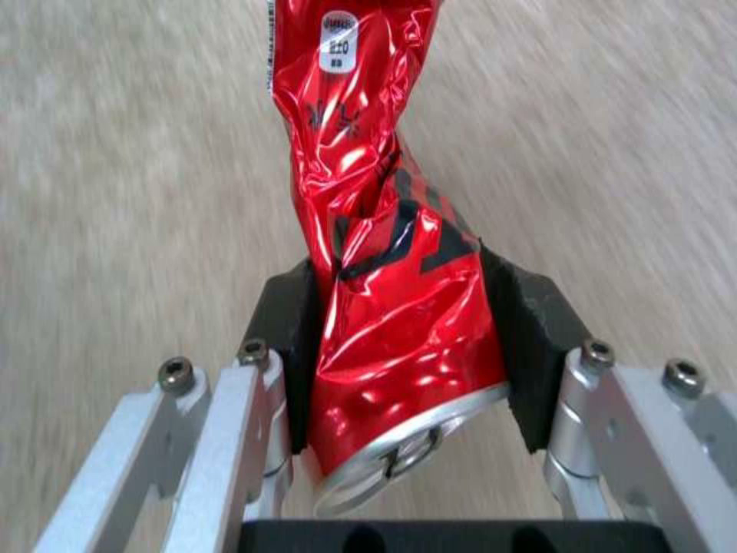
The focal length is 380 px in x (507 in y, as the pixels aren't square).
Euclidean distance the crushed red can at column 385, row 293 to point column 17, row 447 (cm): 16.7
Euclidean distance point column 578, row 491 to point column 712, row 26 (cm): 23.1
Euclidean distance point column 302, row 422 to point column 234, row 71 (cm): 15.3
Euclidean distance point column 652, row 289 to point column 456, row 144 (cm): 10.5
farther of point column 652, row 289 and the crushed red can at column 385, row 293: point column 652, row 289
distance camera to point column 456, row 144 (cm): 18.5
